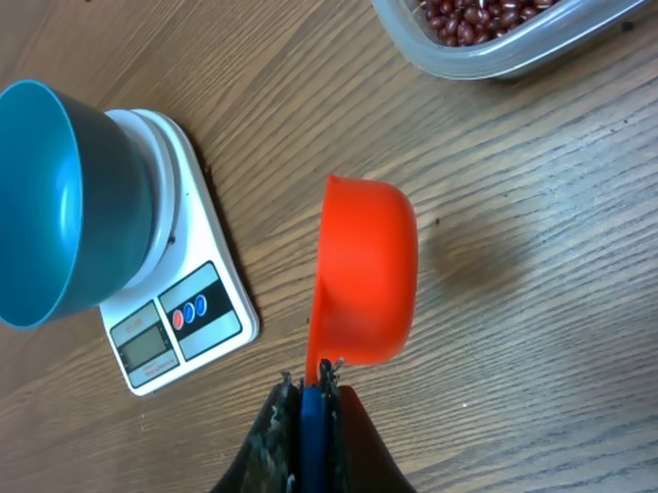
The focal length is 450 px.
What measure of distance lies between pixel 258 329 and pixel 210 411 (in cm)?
8.4

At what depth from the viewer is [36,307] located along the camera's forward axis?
324 millimetres

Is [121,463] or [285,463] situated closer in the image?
[285,463]

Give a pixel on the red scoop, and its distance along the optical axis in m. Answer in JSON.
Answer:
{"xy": [365, 267], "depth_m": 0.124}

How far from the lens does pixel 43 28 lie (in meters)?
0.489

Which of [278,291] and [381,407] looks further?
[278,291]

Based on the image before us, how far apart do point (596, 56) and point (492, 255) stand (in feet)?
0.342

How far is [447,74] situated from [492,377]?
151mm

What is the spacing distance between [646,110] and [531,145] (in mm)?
48

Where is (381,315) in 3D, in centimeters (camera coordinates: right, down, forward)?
(1.5, 2.0, 12.7)

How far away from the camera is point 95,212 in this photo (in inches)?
10.25

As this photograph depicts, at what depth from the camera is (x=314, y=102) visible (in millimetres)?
291

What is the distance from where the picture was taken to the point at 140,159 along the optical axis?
30.5cm

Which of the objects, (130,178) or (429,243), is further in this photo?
(130,178)

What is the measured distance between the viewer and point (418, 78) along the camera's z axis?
0.253m

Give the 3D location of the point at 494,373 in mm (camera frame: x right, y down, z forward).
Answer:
(85, 65, 230)

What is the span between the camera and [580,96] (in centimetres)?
20.9

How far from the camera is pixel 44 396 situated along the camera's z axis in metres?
0.480
